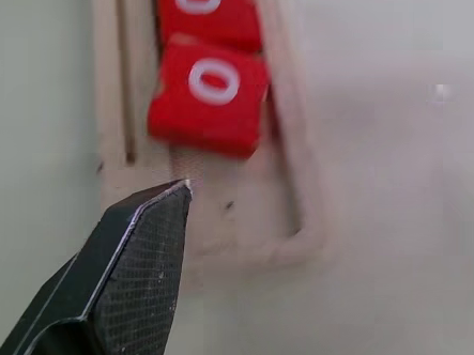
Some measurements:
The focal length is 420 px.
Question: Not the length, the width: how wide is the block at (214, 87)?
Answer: around 2.6 centimetres

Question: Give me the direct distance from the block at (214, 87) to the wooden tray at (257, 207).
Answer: around 3.5 centimetres

